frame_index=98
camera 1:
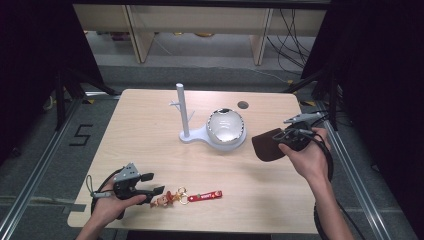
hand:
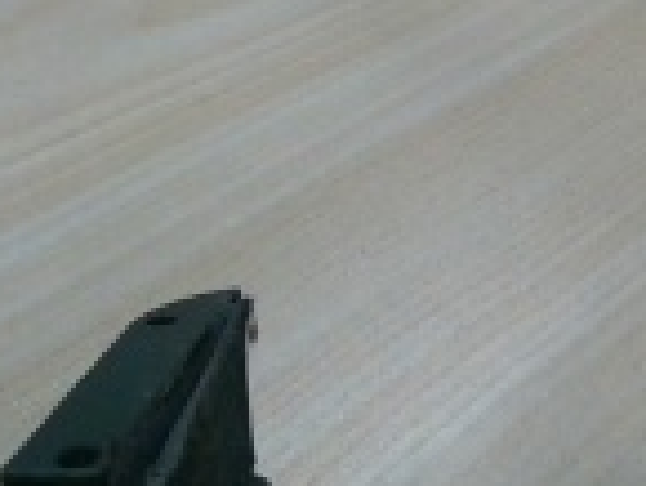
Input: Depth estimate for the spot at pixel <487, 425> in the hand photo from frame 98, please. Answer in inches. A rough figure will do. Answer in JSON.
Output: {"result_in": 6}
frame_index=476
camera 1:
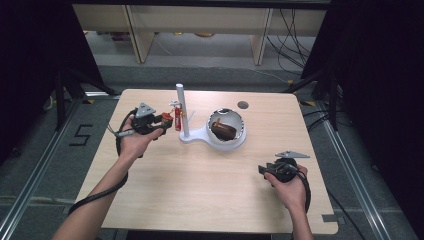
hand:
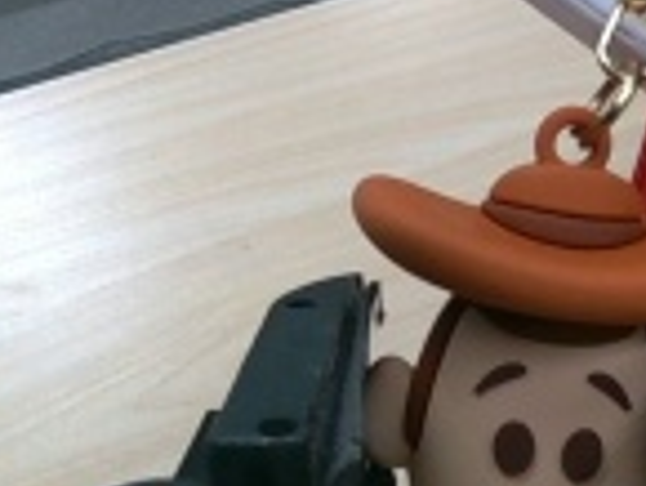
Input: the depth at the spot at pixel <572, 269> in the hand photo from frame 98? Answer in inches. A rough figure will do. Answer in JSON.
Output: {"result_in": 6}
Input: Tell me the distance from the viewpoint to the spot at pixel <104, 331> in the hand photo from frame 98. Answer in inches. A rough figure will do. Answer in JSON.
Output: {"result_in": 6}
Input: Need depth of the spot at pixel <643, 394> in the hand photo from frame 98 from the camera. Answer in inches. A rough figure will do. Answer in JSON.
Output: {"result_in": 6}
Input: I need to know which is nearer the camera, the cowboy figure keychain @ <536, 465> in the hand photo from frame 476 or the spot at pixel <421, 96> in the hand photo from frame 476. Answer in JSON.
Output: {"result": "cowboy figure keychain @ <536, 465> in the hand photo from frame 476"}
